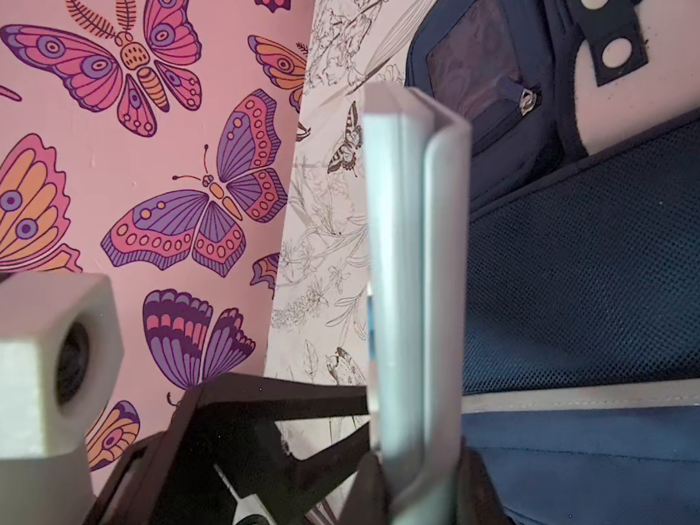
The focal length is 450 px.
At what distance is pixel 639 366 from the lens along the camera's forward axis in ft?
0.614

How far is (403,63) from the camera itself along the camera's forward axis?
1.536 ft

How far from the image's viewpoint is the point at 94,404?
120 millimetres

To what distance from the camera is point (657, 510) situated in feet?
0.563

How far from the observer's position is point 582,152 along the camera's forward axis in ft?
0.702

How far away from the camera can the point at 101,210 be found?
0.609 m

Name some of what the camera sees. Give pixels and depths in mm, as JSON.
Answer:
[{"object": "edge-on calculator", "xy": [413, 282], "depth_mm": 74}]

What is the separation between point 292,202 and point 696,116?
53.7 cm

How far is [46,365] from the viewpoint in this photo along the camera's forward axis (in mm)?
99

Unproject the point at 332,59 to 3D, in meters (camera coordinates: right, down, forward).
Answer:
(-0.021, -0.251, 0.587)

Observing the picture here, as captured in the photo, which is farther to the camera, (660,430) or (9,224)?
(9,224)

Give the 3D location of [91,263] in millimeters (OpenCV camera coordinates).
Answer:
(-313, -3, 614)

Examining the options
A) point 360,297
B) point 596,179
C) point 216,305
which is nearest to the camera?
point 596,179

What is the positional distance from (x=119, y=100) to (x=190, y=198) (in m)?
0.139

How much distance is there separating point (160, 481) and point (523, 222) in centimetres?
19.2

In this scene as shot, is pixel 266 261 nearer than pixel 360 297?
No

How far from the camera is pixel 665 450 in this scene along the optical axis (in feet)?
0.569

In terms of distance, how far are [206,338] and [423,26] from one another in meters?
0.522
